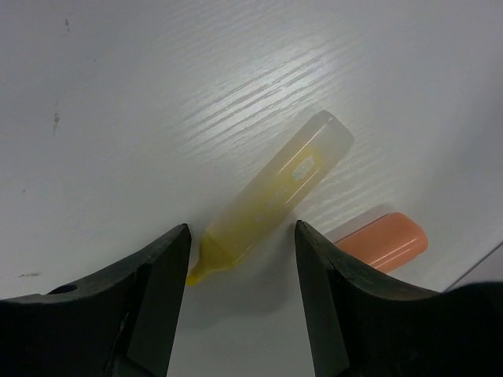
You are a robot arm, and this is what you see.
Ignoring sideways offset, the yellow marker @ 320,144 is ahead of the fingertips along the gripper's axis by 3.2cm.
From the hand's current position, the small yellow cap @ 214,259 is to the left.
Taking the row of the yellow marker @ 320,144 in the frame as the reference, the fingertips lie below it.
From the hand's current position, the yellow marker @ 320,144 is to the right.
